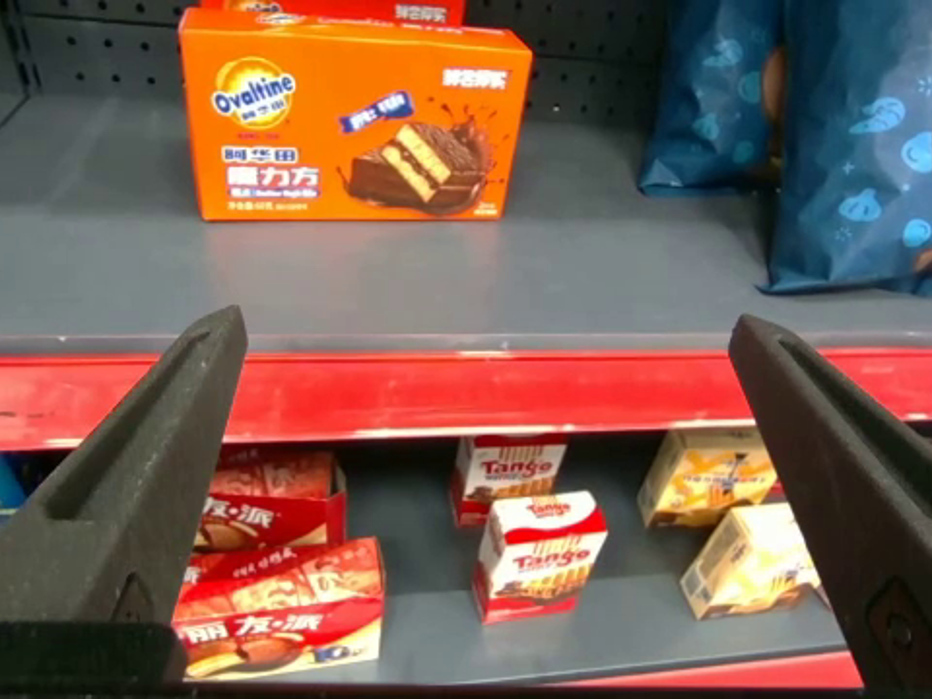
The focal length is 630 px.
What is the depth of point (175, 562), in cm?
8.9
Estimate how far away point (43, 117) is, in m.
0.420
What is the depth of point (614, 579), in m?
0.646
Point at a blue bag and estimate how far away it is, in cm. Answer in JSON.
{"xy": [719, 99], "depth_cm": 41.9}
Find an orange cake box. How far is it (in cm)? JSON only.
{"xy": [354, 113], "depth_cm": 32.2}
